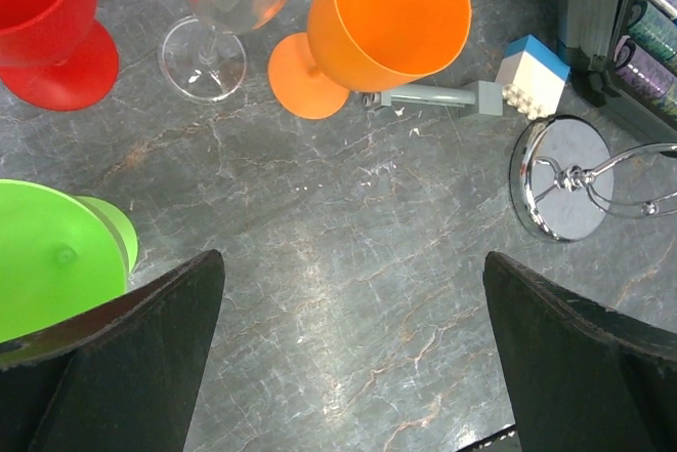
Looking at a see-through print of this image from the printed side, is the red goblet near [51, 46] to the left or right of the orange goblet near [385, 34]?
Left

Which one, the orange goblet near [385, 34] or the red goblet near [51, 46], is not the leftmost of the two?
The orange goblet

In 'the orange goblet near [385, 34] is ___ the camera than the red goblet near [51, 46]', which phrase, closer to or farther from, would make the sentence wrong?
Closer to

